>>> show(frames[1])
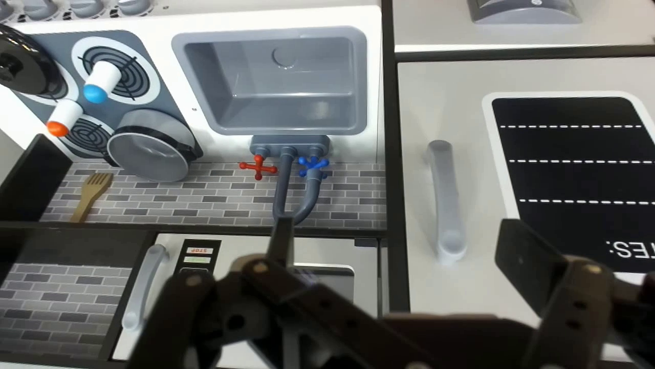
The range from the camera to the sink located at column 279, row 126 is 598 millimetres.
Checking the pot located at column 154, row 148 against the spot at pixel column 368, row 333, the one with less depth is the spot at pixel column 368, row 333.
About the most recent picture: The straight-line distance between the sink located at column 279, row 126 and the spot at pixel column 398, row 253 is 383 millimetres.
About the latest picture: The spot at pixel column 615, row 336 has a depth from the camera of 113 millimetres.
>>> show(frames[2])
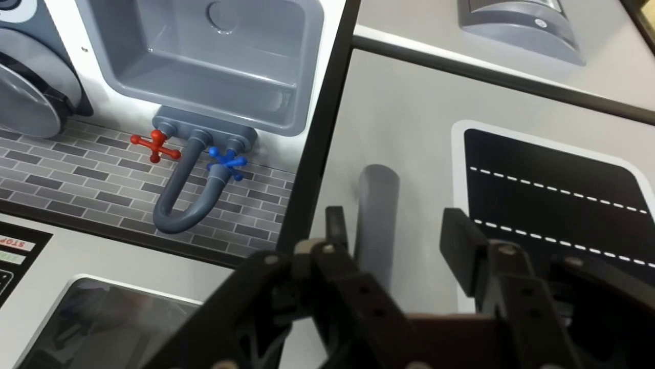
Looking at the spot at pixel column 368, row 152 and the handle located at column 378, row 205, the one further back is the spot at pixel column 368, row 152.
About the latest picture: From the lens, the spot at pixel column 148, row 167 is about 508 millimetres away.
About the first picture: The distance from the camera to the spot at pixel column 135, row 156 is 620 millimetres.
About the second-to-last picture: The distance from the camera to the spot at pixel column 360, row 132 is 583 millimetres.
